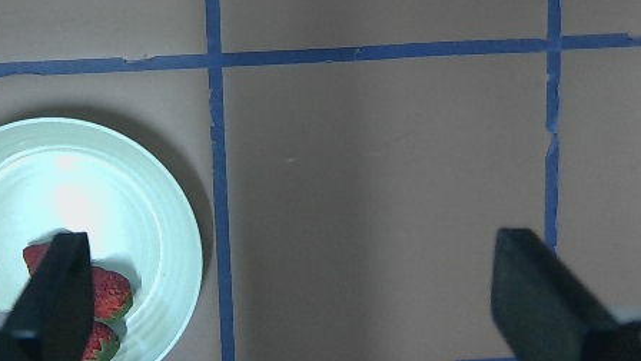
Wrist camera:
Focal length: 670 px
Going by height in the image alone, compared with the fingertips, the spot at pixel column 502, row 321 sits lower.
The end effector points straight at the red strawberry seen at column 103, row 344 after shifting 4.4in to the left and 7.7in down.
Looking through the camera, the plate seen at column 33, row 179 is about 18.2in away.
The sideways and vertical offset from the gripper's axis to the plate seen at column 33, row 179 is 6.4in to the left and 3.5in down.
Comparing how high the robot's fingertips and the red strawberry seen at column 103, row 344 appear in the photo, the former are higher.
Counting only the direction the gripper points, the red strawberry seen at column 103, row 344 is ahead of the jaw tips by 10.3in.
